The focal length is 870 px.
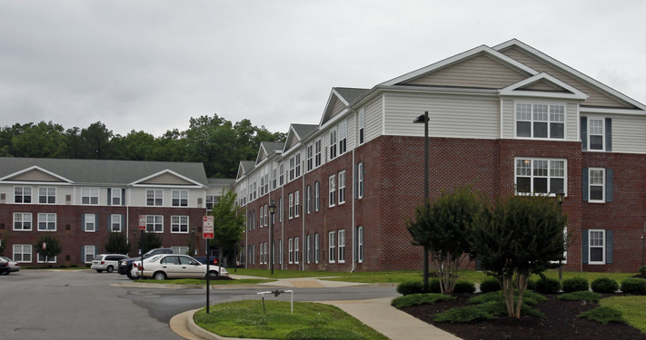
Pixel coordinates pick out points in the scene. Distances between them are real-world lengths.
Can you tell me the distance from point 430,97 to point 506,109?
4.15m

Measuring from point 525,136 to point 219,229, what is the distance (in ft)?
119

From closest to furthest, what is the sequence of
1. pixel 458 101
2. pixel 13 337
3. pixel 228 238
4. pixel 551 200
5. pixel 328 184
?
pixel 13 337 < pixel 551 200 < pixel 458 101 < pixel 328 184 < pixel 228 238

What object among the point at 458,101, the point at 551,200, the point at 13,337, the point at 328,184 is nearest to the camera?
the point at 13,337

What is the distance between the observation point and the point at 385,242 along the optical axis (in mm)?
43835

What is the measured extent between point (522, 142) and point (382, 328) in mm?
26371

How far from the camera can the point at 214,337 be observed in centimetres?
1834

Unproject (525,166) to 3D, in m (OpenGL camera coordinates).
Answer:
(10.55, 0.19, -44.96)

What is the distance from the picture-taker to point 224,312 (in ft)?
71.1

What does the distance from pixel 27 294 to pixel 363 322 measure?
12.6m

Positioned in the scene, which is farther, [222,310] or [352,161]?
[352,161]

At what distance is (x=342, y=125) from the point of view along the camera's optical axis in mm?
51948

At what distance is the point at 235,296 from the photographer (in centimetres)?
3052

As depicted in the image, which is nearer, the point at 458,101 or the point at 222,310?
the point at 222,310

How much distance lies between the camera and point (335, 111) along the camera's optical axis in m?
54.2

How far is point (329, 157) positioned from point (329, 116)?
105 inches

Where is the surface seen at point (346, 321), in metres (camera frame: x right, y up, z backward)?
(0.58, -3.72, -21.26)

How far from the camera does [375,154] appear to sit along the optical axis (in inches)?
1774

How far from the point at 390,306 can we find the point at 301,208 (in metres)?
36.2

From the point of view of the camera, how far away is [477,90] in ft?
147

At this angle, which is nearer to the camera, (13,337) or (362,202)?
(13,337)

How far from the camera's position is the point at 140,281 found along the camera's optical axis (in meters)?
39.3

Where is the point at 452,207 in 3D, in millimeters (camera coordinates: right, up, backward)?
(3869, -1107, -25749)
